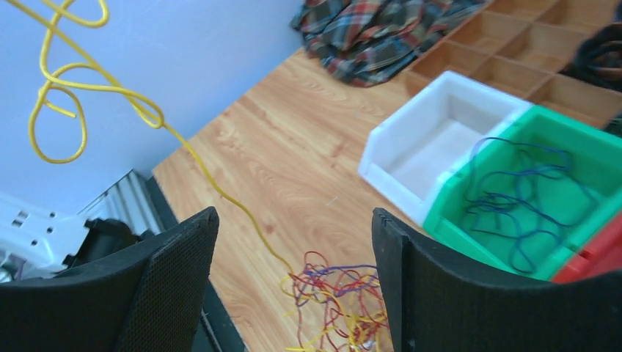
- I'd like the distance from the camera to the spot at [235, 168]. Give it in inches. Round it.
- Around 23 in.
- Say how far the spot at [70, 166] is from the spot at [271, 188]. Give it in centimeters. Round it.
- Roughly 44 cm in a straight line.
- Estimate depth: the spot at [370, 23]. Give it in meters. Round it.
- The spot at [370, 23] sits about 0.62 m away.
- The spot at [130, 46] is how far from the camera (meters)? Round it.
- I'd estimate 0.59 m.
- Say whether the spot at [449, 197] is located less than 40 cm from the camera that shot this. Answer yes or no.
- yes
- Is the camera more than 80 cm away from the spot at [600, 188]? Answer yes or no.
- no
